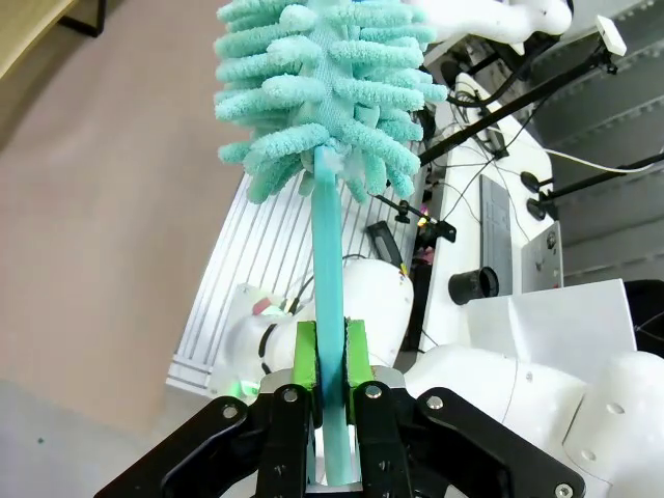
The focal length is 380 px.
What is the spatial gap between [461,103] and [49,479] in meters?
1.486

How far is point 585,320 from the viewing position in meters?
0.530

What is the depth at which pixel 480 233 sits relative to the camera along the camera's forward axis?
102.5 centimetres

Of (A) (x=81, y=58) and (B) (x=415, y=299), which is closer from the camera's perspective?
(A) (x=81, y=58)

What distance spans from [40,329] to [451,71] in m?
2.664

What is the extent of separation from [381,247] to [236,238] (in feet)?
1.182

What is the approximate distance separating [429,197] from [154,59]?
0.767 metres

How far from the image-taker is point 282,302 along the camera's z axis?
785mm

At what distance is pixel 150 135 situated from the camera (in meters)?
0.574

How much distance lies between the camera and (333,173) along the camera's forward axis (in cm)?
11.3

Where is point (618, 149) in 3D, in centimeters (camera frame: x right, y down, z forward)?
(225.0, -82.8, 228.2)

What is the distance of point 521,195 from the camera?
1.195m

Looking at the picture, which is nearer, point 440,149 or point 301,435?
point 301,435

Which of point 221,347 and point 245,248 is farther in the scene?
point 245,248

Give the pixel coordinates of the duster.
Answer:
(327, 93)

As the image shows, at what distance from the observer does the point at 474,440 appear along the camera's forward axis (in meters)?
0.085

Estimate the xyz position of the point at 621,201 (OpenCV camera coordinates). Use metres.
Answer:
(2.101, -0.387, 2.156)

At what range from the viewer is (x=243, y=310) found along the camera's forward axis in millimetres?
737
